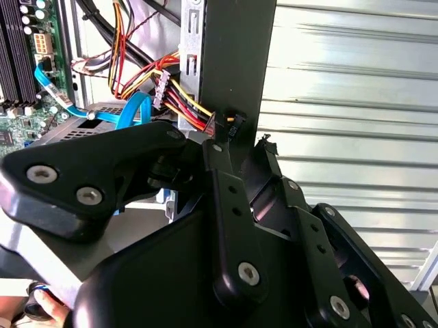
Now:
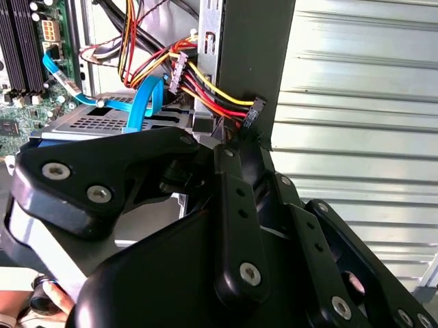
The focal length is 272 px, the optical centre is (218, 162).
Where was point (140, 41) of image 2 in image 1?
[130, 54]
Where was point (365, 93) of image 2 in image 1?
[357, 102]
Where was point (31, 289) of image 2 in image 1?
[26, 294]
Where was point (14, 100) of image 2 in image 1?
[7, 110]
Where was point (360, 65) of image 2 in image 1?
[351, 74]
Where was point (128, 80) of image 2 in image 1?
[118, 92]
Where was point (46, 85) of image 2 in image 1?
[39, 96]
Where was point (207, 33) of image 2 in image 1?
[189, 56]
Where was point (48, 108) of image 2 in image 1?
[41, 119]
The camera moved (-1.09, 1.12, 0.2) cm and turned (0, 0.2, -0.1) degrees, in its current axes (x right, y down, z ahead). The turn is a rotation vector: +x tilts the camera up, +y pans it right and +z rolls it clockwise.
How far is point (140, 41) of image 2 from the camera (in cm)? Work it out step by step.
Match in image 1: (130, 54)
Lens distortion: small
Without the rotation = (130, 54) rotated by (0, -0.2, 0.1) degrees = (129, 54)
Parallax in y = 54 - 41 = 13 px
Pixels from centre = 54 - 162 = -108 px
Depth = (focal length * move down - pixels from centre * move ahead) / parallax = (272 * 1.12 - (-108) * 0.2) / 13 = (304.64 - (-21.6)) / 13 = 326.24 / 13 = 25.1 cm
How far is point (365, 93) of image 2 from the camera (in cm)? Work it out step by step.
Match in image 1: (357, 102)
Lens distortion: small
Without the rotation = (357, 102) rotated by (0, -0.2, 0.1) degrees = (356, 102)
Parallax in x = 356 - 365 = -9 px, too small to triangulate
Depth ≈ 33.4 cm
